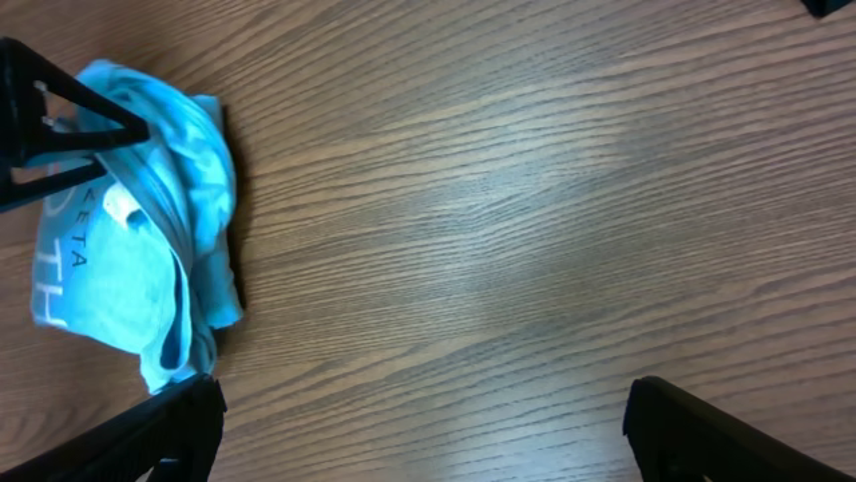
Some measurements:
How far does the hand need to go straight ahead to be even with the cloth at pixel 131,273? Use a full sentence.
Along the tool axis, the cloth at pixel 131,273 sits beyond the tool tip by 7.8 inches.
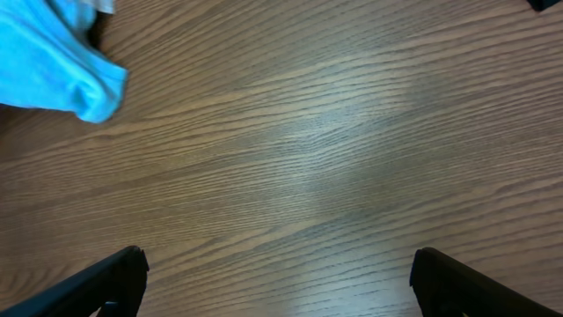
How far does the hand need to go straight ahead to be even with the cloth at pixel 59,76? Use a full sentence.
Along the tool axis, the cloth at pixel 59,76 sits beyond the tool tip by 10.5 inches.
